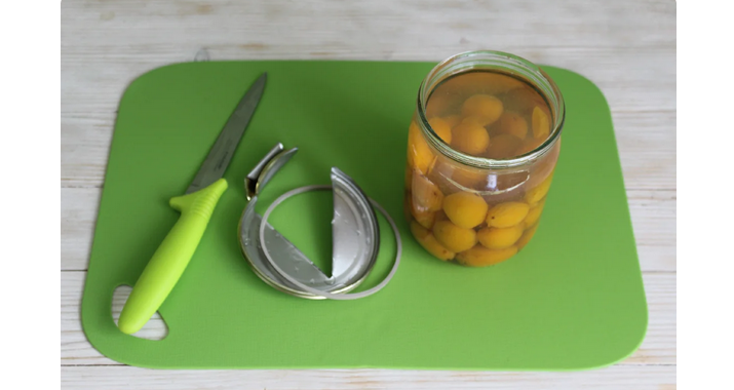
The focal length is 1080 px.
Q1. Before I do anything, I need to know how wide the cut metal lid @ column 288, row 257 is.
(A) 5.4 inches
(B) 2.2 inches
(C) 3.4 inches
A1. C

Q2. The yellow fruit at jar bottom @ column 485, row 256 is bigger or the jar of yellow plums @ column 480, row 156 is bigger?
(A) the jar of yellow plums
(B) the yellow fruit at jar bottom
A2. A

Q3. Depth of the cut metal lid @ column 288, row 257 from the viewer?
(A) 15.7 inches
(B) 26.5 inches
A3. B

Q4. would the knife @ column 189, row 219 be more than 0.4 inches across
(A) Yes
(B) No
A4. A

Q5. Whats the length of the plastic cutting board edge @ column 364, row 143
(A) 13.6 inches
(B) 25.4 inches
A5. A

